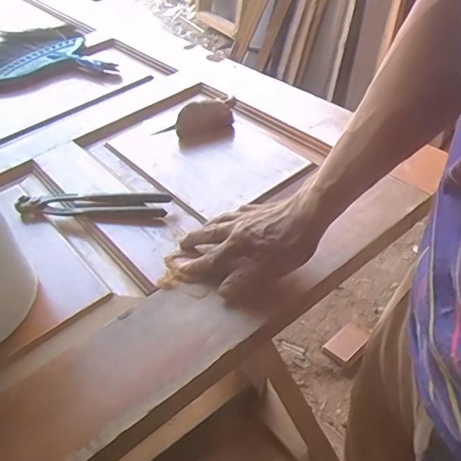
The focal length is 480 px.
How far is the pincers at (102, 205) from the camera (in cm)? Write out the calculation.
Opposite edges: (15, 202), (170, 202)
Real size ≈ 21.5 cm
Size in pixels = 170 - 15 = 155 px
Distance = focal length × real size / size in pixels = 480 × 21.5 / 155 = 66.6 cm
